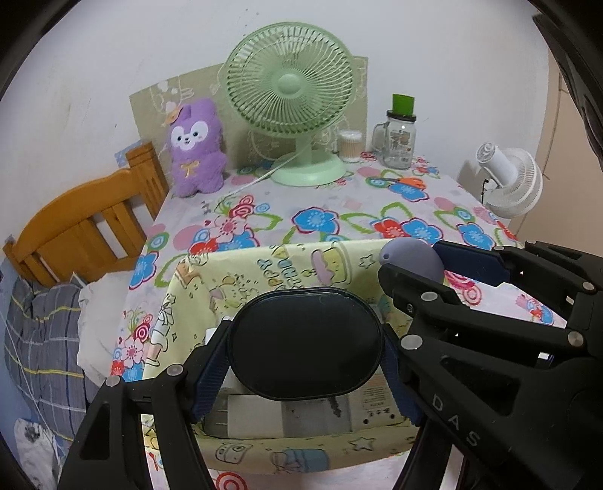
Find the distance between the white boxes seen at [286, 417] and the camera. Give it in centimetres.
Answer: 15.2 cm
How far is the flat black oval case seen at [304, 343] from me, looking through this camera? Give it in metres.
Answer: 0.100 m
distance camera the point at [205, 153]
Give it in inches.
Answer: 16.4 in
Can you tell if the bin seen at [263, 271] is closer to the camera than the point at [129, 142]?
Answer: yep
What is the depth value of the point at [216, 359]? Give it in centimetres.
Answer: 8.3 cm
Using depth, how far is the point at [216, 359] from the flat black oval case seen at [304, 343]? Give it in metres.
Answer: 0.039 m
